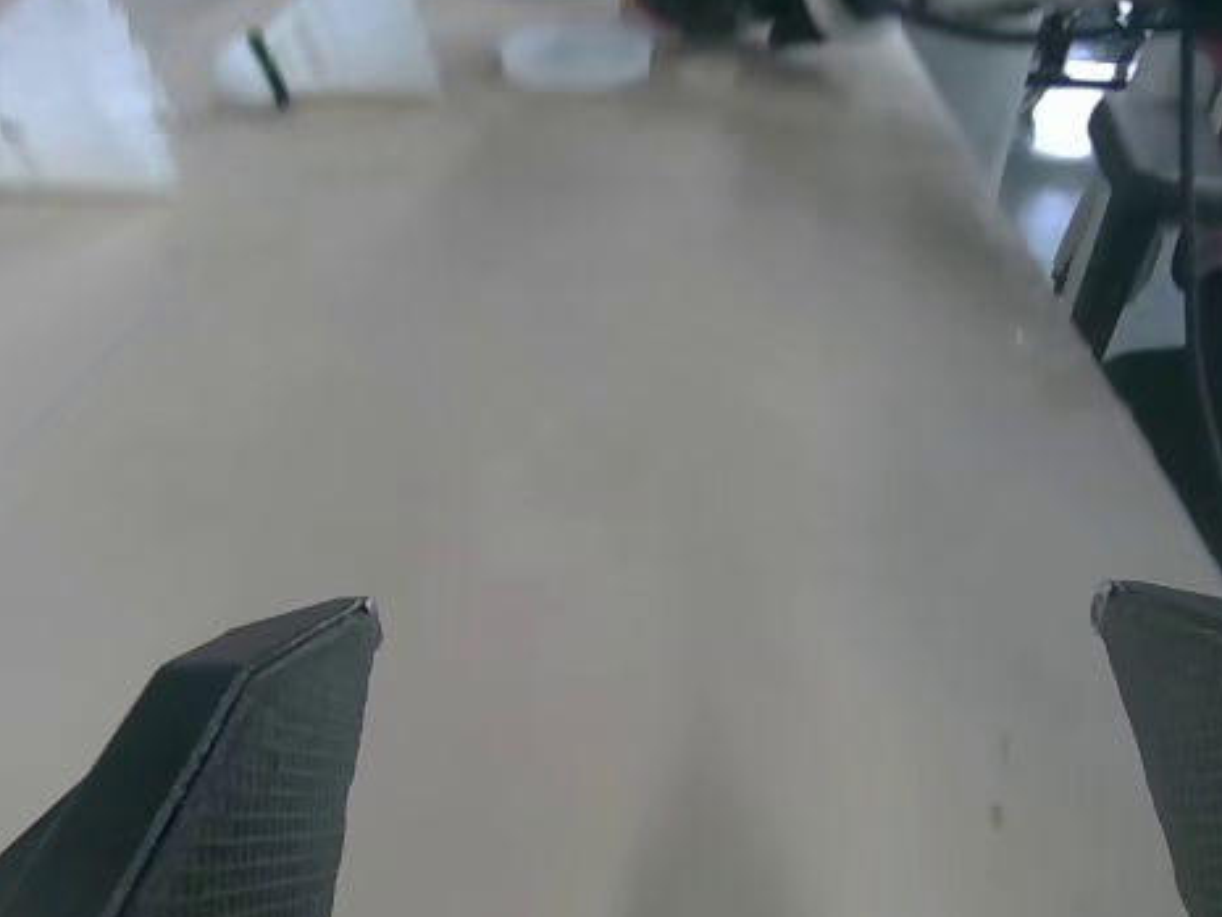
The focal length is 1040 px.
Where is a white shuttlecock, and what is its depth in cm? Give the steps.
Location: (348, 38)
Edge pixels: (224, 44), (423, 29)
Span in pixels = √((423 − 224)² + (44 − 29)²) = 200 px
True span ≈ 7.1 cm
Depth = focal length × true span / span in pixels = 1040 × 7.1 / 200 = 36.9 cm
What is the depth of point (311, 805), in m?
0.082
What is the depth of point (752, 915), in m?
0.141
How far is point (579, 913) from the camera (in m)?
0.140
